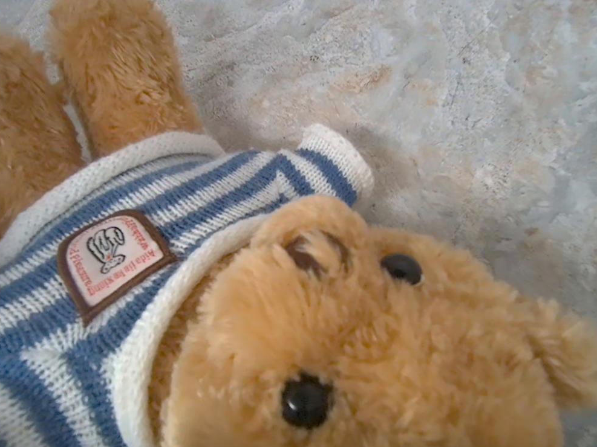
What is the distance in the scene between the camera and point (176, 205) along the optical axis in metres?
0.17

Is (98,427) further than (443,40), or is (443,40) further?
(443,40)

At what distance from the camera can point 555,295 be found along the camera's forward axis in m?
0.18

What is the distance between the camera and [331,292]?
10.8cm

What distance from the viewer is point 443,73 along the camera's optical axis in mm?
232

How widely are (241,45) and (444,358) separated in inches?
9.84

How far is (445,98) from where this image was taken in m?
0.23

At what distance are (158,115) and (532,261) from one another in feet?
0.63

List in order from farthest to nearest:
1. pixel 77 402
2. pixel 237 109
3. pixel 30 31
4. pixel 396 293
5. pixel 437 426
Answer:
pixel 30 31
pixel 237 109
pixel 77 402
pixel 396 293
pixel 437 426

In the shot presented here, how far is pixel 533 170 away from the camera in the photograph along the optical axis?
200mm

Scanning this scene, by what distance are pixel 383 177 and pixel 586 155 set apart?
9.3cm

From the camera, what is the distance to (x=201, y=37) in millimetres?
305

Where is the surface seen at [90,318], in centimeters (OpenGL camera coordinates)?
(-7.4, -3.2, -14.2)

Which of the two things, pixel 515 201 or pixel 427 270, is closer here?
pixel 427 270

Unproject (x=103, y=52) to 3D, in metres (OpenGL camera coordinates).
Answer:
(-0.099, 0.080, -0.209)

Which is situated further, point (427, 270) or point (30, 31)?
point (30, 31)

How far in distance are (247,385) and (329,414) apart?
0.066 feet

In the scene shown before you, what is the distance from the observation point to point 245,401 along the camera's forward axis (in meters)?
0.09

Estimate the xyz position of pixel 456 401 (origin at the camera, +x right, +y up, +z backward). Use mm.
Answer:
(38, -40, -97)

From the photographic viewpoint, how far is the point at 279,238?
112 millimetres

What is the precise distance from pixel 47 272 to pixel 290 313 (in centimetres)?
10.9

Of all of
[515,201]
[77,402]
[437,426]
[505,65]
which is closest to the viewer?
[437,426]

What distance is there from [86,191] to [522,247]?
0.649ft
